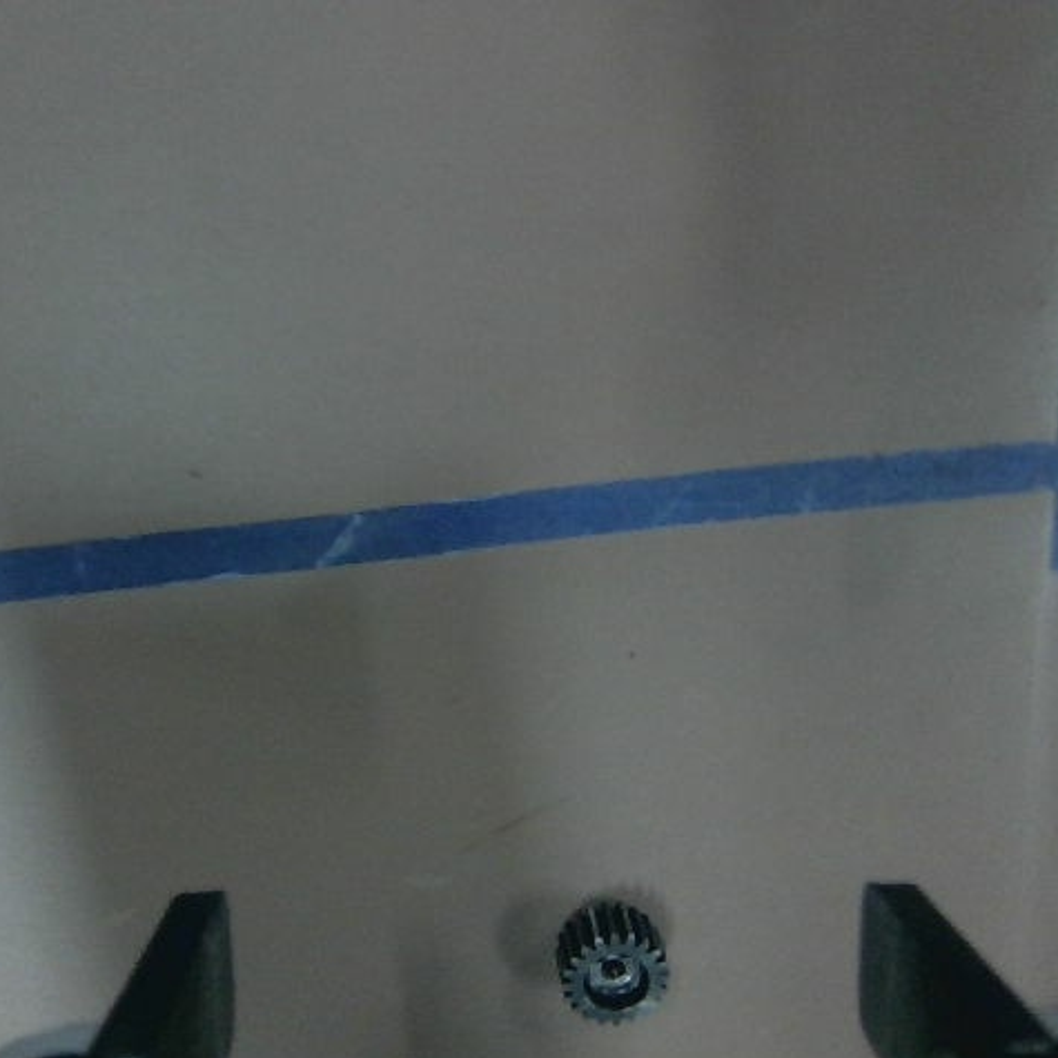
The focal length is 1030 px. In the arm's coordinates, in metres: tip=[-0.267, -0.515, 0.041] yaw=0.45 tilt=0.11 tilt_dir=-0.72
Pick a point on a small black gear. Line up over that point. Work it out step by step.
Small black gear: at (613, 967)
Spot straight below the gripper: (512, 780)
Error right in the image: about 0.020 m
Error up in the image: about -0.042 m
Image right, in the arm's axes = (cos(yaw), sin(yaw)) = (cos(0.45), sin(0.45)) = (0.900, 0.435)
Image up, in the arm's axes = (-sin(yaw), cos(yaw)) = (-0.435, 0.900)
Move = error right * image right + error up * image up = 0.020 * (0.900, 0.435) + (-0.042) * (-0.435, 0.900) = (0.036, -0.029) m
Target = tip + move = (-0.267, -0.515) + (0.036, -0.029) = (-0.231, -0.544) m
Length of the move = sqrt(0.036^2 + (-0.029)^2) = 0.046 m
Lined up before the move (within 0.02 m)? 0.046 >= 0.02, so no
